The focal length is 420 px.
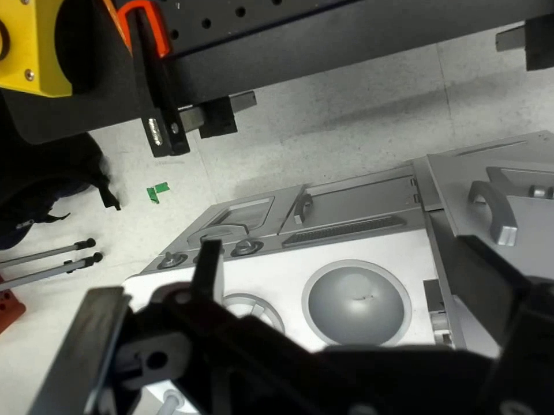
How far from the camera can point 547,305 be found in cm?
11.0

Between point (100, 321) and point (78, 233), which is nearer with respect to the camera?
point (100, 321)

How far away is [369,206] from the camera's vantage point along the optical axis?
765mm

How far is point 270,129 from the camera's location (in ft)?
3.58

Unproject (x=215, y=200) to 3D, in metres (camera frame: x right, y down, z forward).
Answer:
(-0.175, -0.021, 1.199)

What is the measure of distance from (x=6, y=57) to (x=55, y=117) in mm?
81

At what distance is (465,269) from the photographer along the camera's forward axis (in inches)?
6.03

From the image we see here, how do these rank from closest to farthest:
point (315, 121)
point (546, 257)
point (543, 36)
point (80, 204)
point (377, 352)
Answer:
point (377, 352), point (543, 36), point (546, 257), point (315, 121), point (80, 204)

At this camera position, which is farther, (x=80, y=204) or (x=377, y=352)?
(x=80, y=204)

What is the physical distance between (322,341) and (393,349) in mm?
628

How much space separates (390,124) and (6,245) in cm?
103.8

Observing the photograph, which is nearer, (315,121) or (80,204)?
(315,121)

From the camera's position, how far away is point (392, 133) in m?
1.02

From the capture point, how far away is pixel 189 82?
31.8cm

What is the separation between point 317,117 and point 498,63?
15.94 inches

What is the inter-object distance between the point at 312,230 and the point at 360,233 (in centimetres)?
10.4

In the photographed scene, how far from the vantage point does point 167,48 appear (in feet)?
0.98

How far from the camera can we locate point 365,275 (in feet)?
2.13

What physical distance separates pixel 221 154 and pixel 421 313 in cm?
69.9

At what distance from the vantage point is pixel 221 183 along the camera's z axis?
1176mm

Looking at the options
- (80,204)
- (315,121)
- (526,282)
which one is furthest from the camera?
(80,204)

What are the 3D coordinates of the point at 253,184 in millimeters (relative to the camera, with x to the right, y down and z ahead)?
(-64, -62, 1156)

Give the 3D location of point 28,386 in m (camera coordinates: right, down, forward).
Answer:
(-1.014, 0.732, 1.698)
